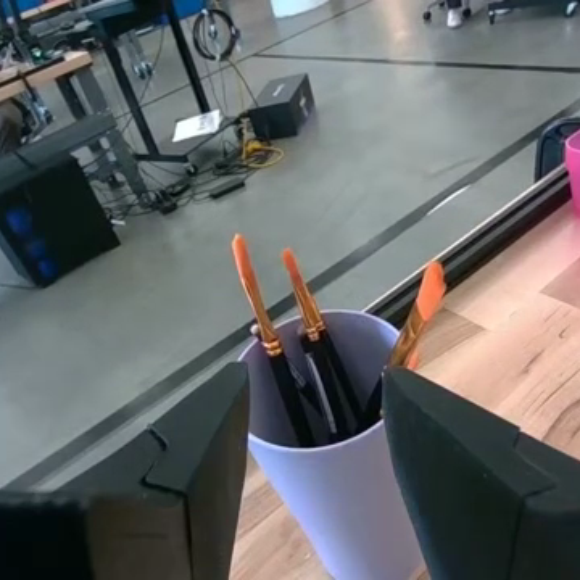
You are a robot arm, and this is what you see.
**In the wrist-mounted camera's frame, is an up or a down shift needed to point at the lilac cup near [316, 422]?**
Down.

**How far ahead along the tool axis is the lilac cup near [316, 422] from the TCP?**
11.5cm.

